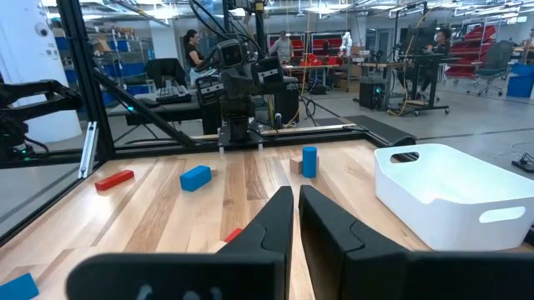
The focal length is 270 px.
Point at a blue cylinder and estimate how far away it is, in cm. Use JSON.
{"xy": [309, 150], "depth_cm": 55.2}
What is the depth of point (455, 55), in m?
4.619
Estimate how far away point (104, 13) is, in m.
4.194
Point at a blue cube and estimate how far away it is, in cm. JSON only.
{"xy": [195, 178], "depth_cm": 54.3}
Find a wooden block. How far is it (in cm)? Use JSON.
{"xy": [118, 178], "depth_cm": 58.1}
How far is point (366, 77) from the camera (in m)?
4.880
